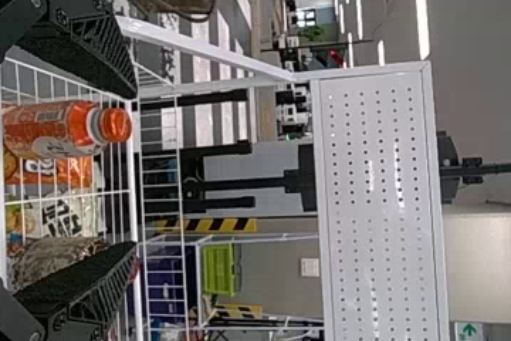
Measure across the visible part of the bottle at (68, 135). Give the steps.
True span ≈ 6.2 cm
Endpoints: (65, 101), (70, 156)
Apparent span = sqrt((70 - 65)^2 + (156 - 101)^2) = 55 px
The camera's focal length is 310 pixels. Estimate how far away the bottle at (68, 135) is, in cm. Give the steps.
Depth = focal length * true span / apparent span = 310 * 6.2 / 55 = 34.9 cm
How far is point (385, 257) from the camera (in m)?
0.495
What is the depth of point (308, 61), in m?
8.204
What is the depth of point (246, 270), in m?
2.202
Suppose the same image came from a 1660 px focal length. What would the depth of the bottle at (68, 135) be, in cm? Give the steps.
Depth = focal length * true span / apparent span = 1660 * 6.2 / 55 = 187.1 cm
